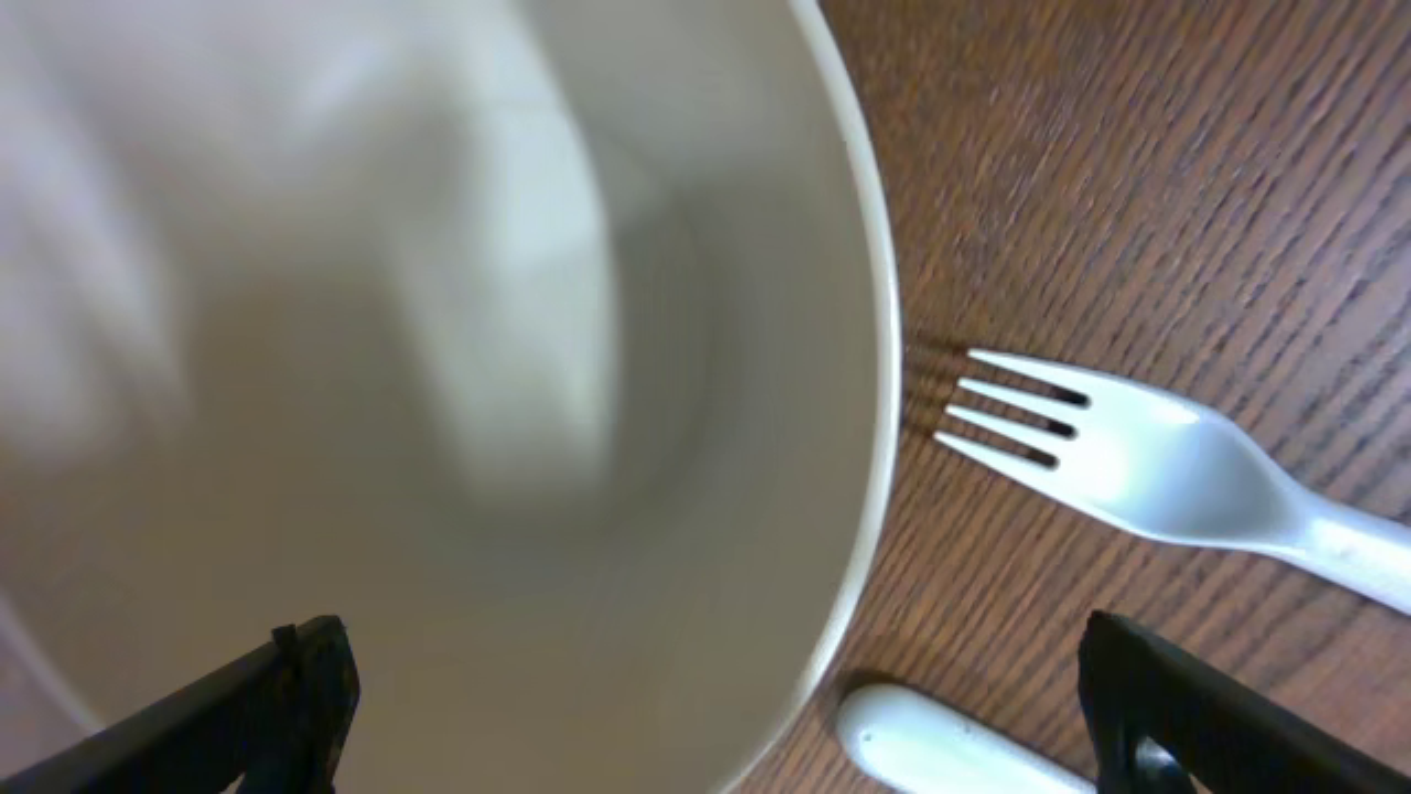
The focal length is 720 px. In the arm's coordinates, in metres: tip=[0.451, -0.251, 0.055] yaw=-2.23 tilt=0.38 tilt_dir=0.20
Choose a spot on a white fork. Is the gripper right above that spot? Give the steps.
White fork: pixel (1162, 470)
Where the gripper would land: (782, 511)
Gap right in the image: about 0.068 m
Gap up in the image: about 0.016 m
Image right, in the arm's axes = (cos(yaw), sin(yaw)) = (cos(-2.23), sin(-2.23)) = (-0.612, -0.790)
Image up, in the arm's axes = (-sin(yaw), cos(yaw)) = (0.790, -0.612)
Move = gap right * image right + gap up * image up = 0.068 * (-0.612, -0.790) + 0.016 * (0.790, -0.612) = (-0.029, -0.064) m
Target = tip + move = (0.451, -0.251) + (-0.029, -0.064) = (0.422, -0.315) m
Distance to move = sqrt((-0.029)^2 + (-0.064)^2) = 0.070 m
Lined up (within 0.02 m)? 0.070 >= 0.02, so no
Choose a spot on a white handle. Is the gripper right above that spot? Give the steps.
White handle: pixel (1350, 548)
Where the gripper would land: (782, 511)
Gap right in the image: about 0.095 m
Gap up in the image: about 0.006 m (measured parallel to the ground, though from here the point appears below the landing spot)
Image right, in the arm's axes = (cos(yaw), sin(yaw)) = (cos(-2.23), sin(-2.23)) = (-0.612, -0.790)
Image up, in the arm's axes = (-sin(yaw), cos(yaw)) = (0.790, -0.612)
Move = gap right * image right + gap up * image up = 0.095 * (-0.612, -0.790) + 0.006 * (0.790, -0.612) = (-0.053, -0.079) m
Target = tip + move = (0.451, -0.251) + (-0.053, -0.079) = (0.398, -0.330) m
Distance to move = sqrt((-0.053)^2 + (-0.079)^2) = 0.095 m
Lined up (within 0.02 m)? 0.095 >= 0.02, so no
